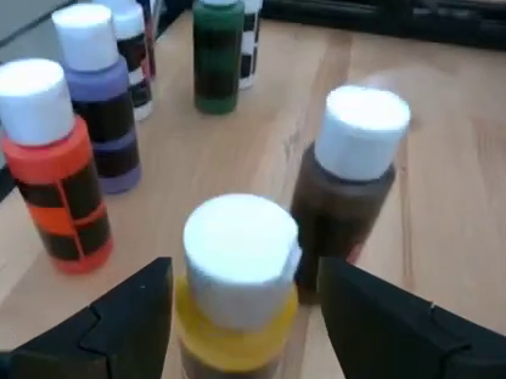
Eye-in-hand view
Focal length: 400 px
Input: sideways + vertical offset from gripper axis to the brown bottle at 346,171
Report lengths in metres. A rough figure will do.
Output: right: 0.04 metres, then up: 0.02 metres
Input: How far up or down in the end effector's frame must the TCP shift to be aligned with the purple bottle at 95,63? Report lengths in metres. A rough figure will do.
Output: up: 0.05 metres
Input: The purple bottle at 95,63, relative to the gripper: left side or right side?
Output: left
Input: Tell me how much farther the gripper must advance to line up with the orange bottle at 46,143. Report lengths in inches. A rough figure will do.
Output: approx. 2 inches
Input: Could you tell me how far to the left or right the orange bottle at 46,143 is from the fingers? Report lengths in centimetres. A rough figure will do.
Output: left: 7 centimetres
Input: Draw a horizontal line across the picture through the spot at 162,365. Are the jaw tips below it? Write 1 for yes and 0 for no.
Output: 0
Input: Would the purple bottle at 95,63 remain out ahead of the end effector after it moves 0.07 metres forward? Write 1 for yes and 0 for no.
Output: 1
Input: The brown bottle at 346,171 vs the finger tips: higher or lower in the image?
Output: higher
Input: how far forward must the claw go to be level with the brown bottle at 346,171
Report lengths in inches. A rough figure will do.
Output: approx. 1 inch
